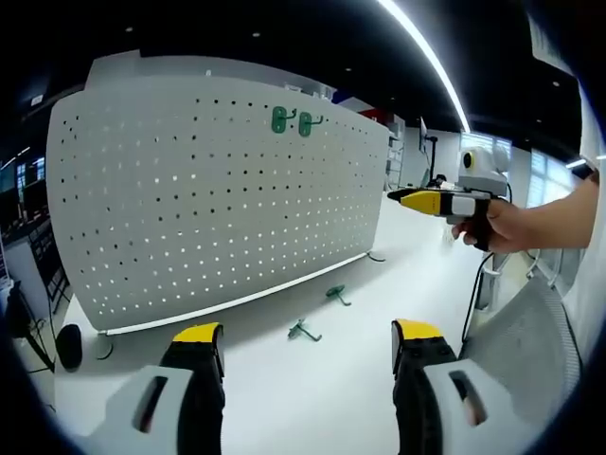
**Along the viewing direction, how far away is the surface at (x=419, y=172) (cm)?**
about 451.2 centimeters

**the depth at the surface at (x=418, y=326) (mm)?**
about 88 millimeters

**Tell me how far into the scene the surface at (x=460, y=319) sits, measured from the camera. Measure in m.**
about 0.297 meters

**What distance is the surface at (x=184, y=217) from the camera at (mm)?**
about 237 millimeters

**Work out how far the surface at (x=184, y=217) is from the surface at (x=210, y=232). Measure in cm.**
about 4.7 centimeters

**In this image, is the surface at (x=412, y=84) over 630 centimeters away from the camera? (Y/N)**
N

